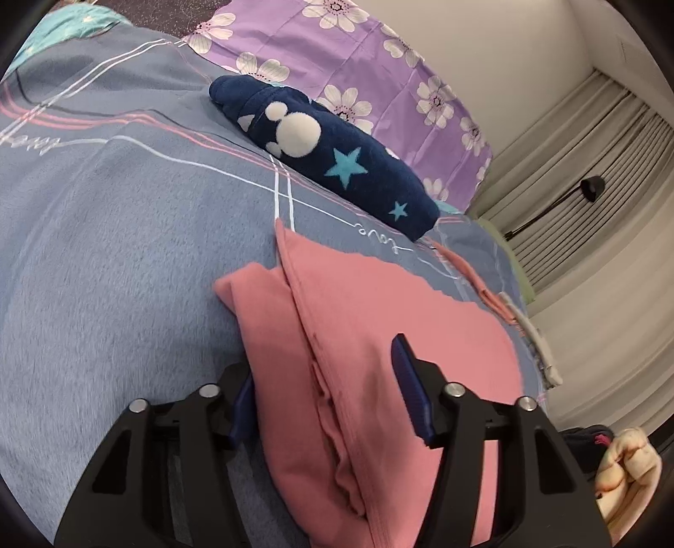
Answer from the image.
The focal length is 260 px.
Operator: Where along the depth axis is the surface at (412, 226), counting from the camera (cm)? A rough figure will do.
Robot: The surface at (412, 226) sits about 36 cm away.
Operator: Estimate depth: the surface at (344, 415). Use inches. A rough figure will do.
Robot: Its depth is about 4 in.
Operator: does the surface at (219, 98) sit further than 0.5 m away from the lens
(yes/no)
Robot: No
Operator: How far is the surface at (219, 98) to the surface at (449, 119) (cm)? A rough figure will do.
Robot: It comes to 109 cm.
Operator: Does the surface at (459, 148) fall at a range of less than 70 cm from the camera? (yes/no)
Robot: No
